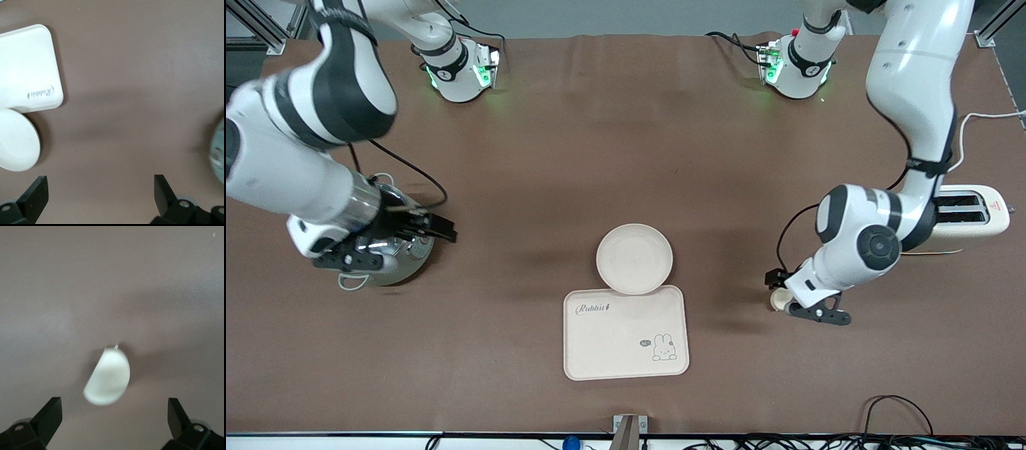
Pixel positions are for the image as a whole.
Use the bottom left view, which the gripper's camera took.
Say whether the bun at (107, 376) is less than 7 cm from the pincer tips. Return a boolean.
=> True
